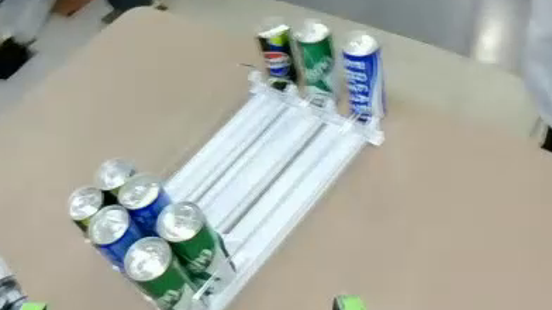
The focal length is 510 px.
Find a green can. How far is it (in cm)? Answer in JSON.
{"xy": [182, 224], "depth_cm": 53.4}
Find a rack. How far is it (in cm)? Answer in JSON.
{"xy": [282, 150], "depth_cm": 73.3}
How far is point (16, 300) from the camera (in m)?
0.901
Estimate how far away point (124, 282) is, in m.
0.684
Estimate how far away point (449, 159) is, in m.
0.630
